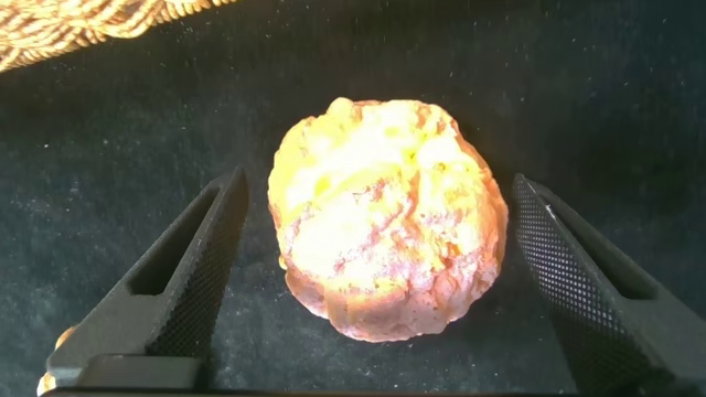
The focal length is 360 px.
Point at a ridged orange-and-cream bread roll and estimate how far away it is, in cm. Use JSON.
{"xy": [388, 208], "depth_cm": 8.8}
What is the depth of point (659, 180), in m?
0.128
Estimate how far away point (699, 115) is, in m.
0.121
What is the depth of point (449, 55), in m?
0.121
